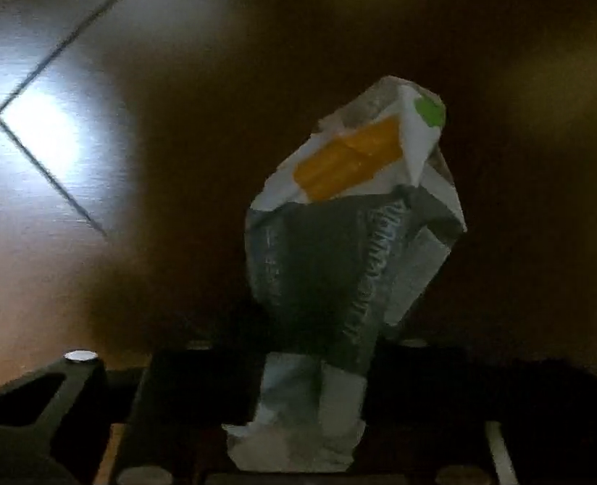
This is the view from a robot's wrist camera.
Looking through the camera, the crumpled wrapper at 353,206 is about 89 mm away.
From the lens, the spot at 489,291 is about 171 mm away.
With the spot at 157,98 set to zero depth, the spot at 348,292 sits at -39 mm.
